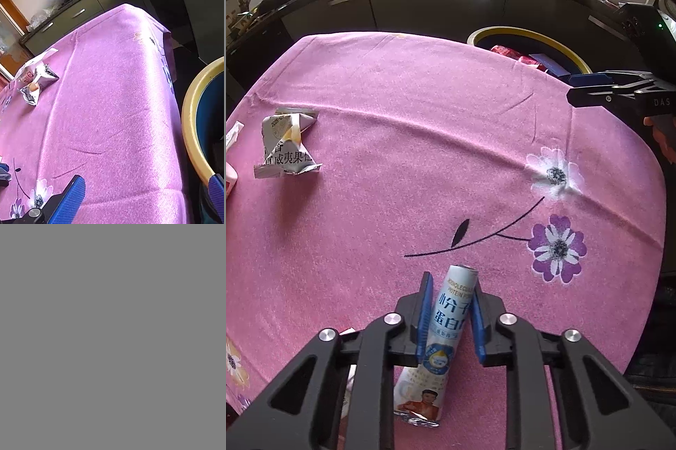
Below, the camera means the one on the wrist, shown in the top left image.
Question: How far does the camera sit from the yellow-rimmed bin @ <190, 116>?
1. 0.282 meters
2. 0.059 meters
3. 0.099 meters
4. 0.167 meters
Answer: 4

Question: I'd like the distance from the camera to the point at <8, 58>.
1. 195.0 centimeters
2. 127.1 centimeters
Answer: 2

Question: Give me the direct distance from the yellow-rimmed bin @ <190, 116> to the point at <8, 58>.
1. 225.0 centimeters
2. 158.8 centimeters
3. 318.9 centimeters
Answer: 2

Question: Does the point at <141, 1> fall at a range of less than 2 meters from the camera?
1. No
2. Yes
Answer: 2

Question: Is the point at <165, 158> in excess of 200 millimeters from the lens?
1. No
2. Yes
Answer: 1

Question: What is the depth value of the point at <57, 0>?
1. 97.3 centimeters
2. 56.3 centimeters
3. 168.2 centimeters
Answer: 3

